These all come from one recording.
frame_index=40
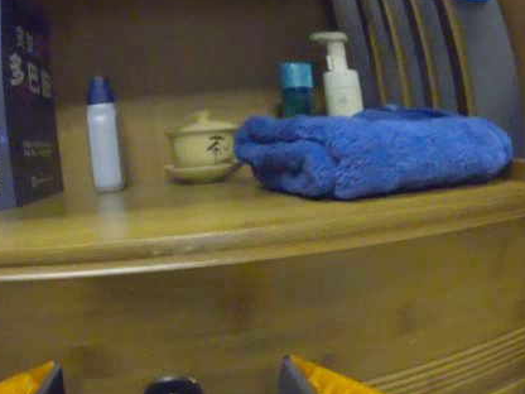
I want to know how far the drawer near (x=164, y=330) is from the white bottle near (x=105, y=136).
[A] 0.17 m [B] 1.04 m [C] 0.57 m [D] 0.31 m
D
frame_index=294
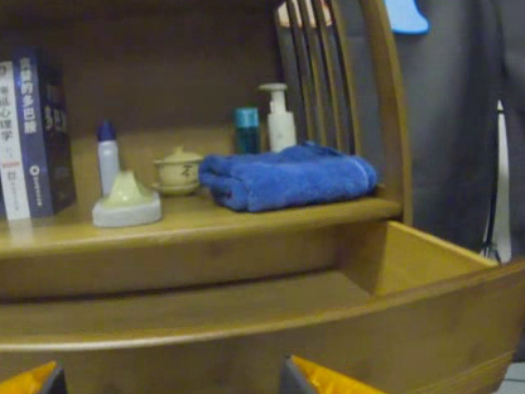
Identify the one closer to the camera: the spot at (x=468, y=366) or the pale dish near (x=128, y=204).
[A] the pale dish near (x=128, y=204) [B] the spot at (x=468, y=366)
B
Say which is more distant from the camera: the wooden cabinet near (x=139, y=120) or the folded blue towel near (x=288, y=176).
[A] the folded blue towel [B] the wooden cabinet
B
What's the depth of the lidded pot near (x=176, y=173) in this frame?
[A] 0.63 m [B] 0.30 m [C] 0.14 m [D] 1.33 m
A
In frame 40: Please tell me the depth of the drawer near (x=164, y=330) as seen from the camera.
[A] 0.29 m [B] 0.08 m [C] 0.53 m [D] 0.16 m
D
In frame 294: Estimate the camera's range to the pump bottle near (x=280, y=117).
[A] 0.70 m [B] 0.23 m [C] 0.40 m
A
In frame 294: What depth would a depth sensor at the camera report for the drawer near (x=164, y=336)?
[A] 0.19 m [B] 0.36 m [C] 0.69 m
A
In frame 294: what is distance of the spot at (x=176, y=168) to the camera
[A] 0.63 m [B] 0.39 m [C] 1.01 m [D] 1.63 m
A
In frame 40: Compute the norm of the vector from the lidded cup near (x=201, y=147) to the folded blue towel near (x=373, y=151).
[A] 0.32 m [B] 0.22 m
B
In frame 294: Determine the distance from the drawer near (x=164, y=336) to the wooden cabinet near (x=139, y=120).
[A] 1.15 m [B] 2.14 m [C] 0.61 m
C
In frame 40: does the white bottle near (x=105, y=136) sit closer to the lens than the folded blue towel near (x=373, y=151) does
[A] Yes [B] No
B
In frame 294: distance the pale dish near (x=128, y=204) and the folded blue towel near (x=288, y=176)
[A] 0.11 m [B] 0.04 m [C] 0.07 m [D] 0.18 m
D
